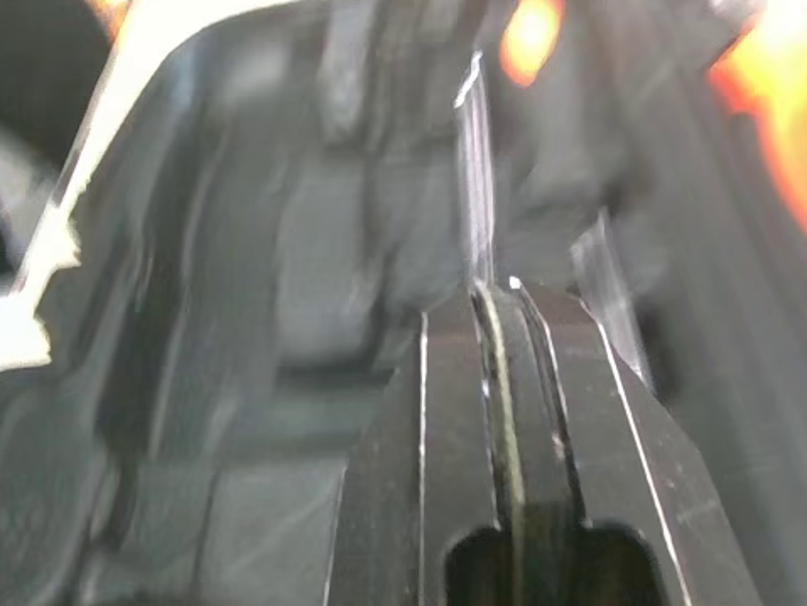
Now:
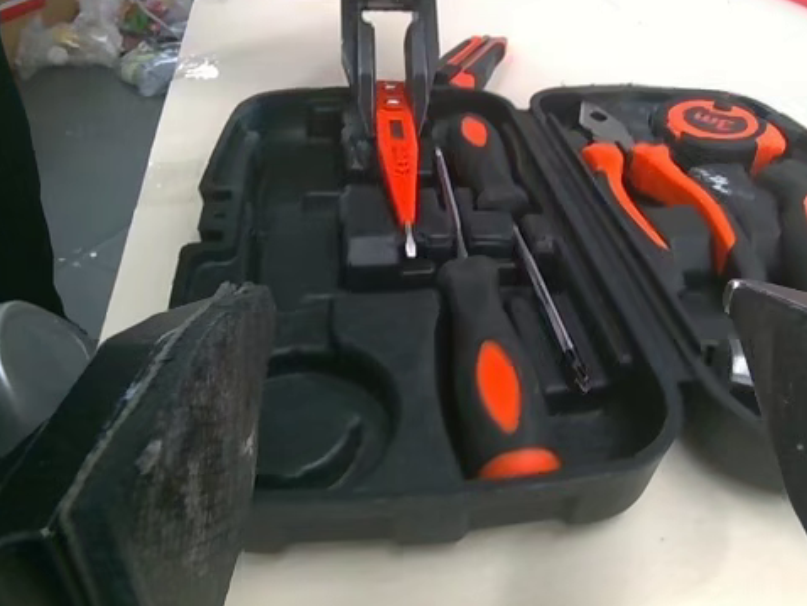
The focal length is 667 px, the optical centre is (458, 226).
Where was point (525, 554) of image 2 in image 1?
out of view
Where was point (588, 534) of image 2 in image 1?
out of view
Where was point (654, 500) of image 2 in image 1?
out of view
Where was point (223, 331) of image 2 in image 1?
on the gripper
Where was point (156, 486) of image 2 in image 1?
on the gripper
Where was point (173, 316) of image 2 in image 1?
on the gripper
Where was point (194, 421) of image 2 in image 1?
on the gripper
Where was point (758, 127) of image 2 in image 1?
out of view
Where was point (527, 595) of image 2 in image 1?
out of view
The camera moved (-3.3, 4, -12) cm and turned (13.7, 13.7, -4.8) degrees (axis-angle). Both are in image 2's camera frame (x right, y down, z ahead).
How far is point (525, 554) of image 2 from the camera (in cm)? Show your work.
Match in image 1: out of view, so can't triangulate
Estimated depth ≈ 16.8 cm
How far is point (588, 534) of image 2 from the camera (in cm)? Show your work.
Match in image 1: out of view, so can't triangulate
Estimated depth ≈ 17.4 cm
